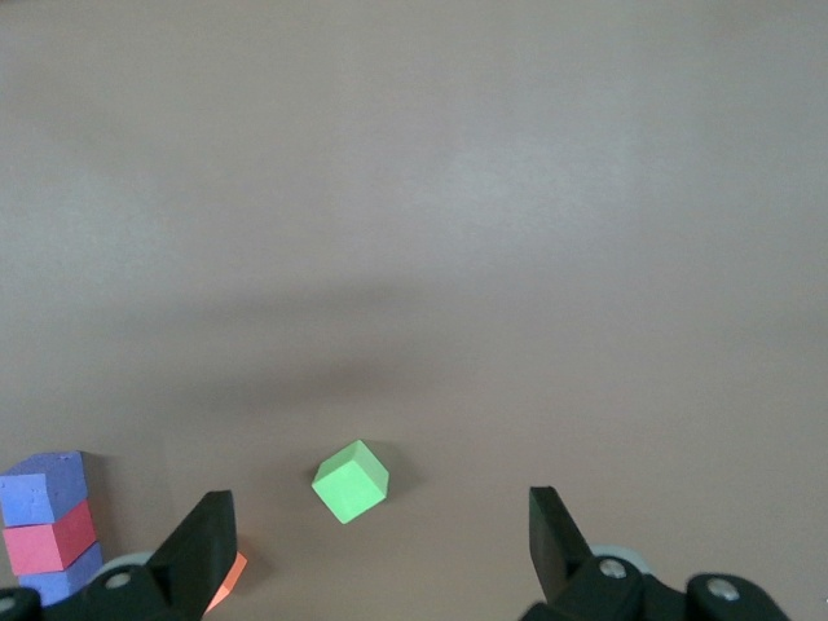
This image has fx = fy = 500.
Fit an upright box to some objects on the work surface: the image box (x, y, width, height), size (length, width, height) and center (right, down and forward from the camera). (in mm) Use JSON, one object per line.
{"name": "green cube", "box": [312, 440, 77, 84], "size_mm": [69, 67, 61], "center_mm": [-71, 192, 589]}

